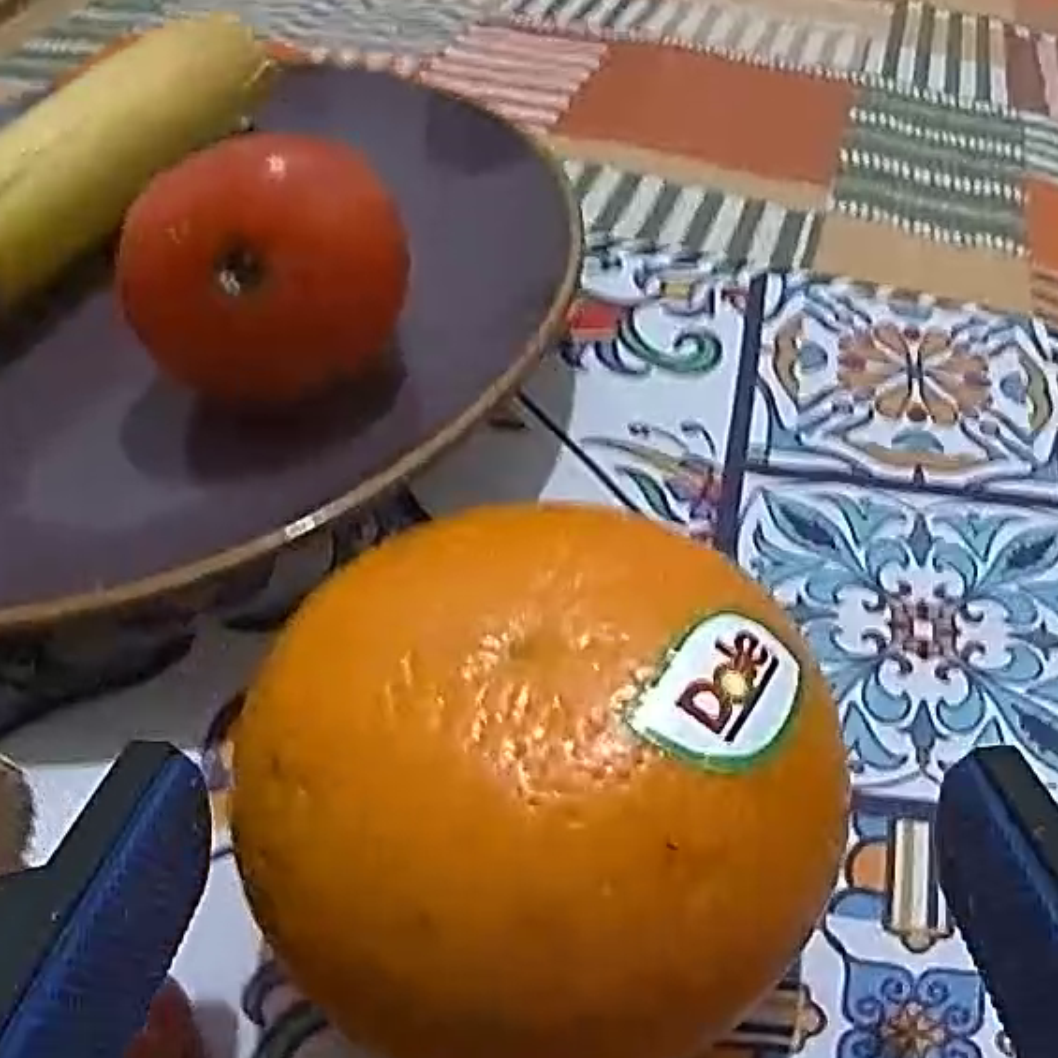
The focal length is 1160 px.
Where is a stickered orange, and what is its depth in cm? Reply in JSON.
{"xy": [542, 766], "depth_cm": 9.7}
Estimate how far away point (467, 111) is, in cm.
25.8
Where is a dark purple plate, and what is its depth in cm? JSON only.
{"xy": [21, 487], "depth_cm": 18.6}
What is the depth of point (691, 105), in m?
0.74
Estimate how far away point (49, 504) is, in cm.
18.1
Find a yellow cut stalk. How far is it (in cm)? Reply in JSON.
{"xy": [53, 182], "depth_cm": 20.7}
